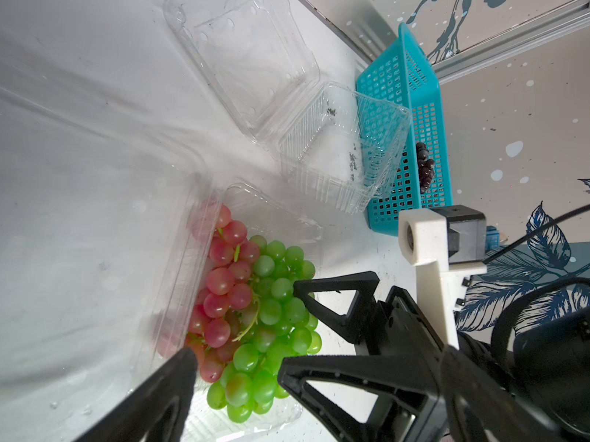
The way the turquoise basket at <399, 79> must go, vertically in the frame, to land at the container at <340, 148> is down.
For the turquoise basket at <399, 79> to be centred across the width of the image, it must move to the left.
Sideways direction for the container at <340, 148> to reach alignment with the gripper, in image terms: left.
